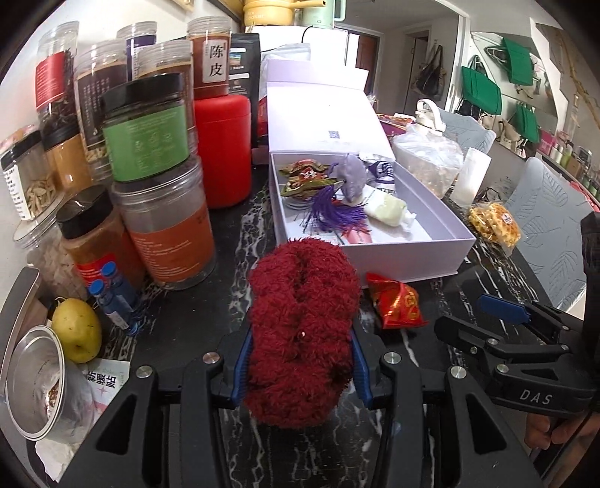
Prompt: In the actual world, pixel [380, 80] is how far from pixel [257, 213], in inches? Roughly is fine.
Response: They're about 149 in apart.

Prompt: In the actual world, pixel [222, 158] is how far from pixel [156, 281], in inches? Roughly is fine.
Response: They're about 7 in apart.

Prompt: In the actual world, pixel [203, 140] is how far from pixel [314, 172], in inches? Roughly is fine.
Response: They're about 6 in apart.

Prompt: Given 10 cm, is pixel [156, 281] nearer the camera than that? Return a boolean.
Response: False

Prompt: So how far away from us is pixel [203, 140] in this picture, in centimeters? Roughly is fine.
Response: 23 cm, roughly.

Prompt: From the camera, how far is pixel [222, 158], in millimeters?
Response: That's 260 mm.

